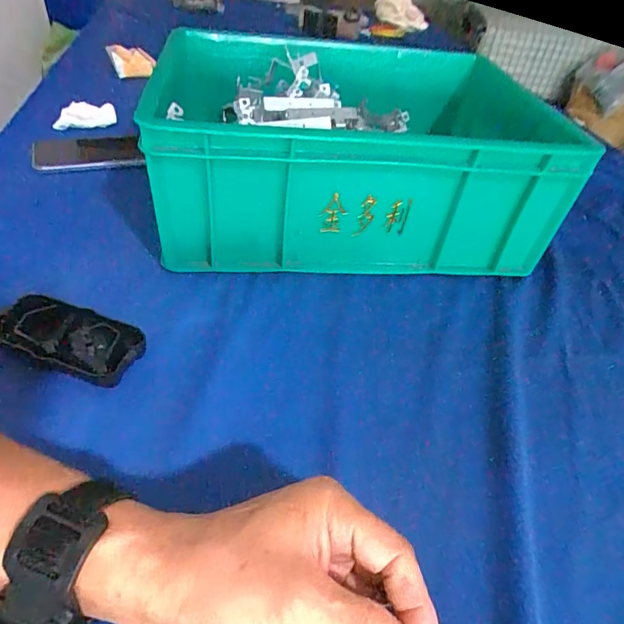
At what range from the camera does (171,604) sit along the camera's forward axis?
7.35 inches

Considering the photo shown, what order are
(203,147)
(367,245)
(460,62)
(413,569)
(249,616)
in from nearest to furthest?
1. (249,616)
2. (413,569)
3. (203,147)
4. (367,245)
5. (460,62)

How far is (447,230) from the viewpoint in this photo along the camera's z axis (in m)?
0.44

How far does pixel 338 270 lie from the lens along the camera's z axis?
1.520ft

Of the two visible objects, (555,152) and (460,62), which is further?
(460,62)

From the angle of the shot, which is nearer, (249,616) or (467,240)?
(249,616)

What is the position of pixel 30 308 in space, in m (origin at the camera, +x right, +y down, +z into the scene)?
(-0.222, -0.003, 0.357)

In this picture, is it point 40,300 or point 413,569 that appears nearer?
point 413,569

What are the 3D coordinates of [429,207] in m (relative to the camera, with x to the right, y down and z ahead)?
(0.109, -0.097, 0.419)

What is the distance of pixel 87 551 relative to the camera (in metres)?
0.20

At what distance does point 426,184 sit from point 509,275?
156 millimetres

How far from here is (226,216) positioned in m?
0.41

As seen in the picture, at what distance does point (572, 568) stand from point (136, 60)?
89.0 centimetres

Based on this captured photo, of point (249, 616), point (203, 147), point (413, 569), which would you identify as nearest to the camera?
point (249, 616)

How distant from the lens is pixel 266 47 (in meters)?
0.55

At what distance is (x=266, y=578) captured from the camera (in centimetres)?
18.3

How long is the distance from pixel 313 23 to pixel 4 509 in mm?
1259

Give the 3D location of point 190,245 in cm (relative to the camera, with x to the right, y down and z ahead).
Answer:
(-11.5, -6.3, 42.8)

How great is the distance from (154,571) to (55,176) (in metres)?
0.50

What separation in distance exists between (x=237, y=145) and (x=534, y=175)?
262 millimetres

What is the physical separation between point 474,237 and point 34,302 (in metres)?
0.40

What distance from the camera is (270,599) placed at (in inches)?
7.03

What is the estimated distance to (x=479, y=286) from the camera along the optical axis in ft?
1.55
